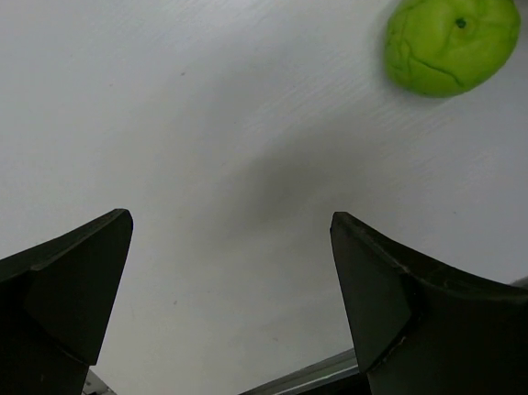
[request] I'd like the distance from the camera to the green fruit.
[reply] 17.8 cm.
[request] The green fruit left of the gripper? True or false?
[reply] False.
